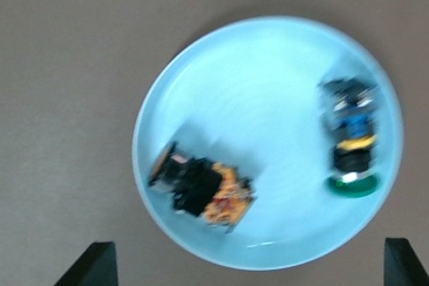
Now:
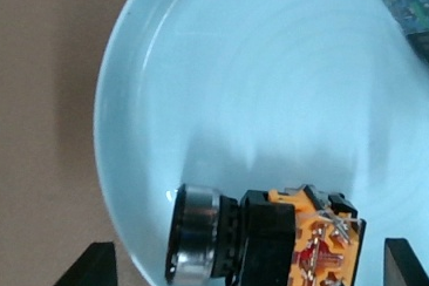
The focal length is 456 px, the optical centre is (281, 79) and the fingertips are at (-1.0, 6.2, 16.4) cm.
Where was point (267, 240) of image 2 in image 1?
[204, 187]
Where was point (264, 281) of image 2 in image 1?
[193, 205]
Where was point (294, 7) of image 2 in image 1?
[270, 76]
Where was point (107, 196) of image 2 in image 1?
[135, 134]
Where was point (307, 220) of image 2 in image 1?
[226, 185]
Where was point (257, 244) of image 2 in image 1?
[199, 186]
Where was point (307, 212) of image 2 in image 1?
[229, 181]
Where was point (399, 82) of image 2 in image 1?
[306, 136]
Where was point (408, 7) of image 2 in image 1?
[326, 104]
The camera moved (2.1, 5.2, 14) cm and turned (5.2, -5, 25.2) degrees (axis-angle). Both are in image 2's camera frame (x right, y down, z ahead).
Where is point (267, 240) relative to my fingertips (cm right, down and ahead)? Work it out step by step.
Same point in image 1: (204, 187)
Lens distortion: small
Corrected for the turn = (204, 187) rotated by (-5.2, 5, -25.2) degrees = (305, 244)
Parallax in x = 305 − 267 = 38 px
Pixels from centre = 305 − 281 = 24 px
Depth = (focal length × move right − pixels from centre × move ahead) / parallax = (456 × 2.1 − 24 × 14) / 38 = (957.6 − 336) / 38 = 621.6 / 38 = 16.4 cm
Right of the camera = (x − centre x) × depth / focal length = (267 − 281) × 16.4 / 456 = -0.5 cm
Down from the camera = (y − centre y) × depth / focal length = (240 − 79) × 16.4 / 456 = 5.8 cm
Offset = (right, down, depth) − fingertips = (-0.5, 5.8, 16.4) − (-1.0, 6.2, 16.4) = (0.5, -0.4, 0.0) cm
Between the fingers? yes
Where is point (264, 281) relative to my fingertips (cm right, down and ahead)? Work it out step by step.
Same point in image 1: (193, 205)
Lens distortion: small
Corrected for the turn = (193, 205) rotated by (-5.2, 5, -25.2) degrees = (303, 266)
Parallax in x = 303 − 264 = 39 px
Pixels from centre = 303 − 281 = 22 px
Depth = (focal length × move right − pixels from centre × move ahead) / parallax = (456 × 2.1 − 22 × 14) / 39 = (957.6 − 308) / 39 = 649.6 / 39 = 16.7 cm
Right of the camera = (x − centre x) × depth / focal length = (264 − 281) × 16.7 / 456 = -0.6 cm
Down from the camera = (y − centre y) × depth / focal length = (281 − 79) × 16.7 / 456 = 7.4 cm
Offset = (right, down, depth) − fingertips = (-0.6, 7.4, 16.7) − (-1.0, 6.2, 16.4) = (0.4, 1.2, 0.3) cm
Between the fingers? maybe
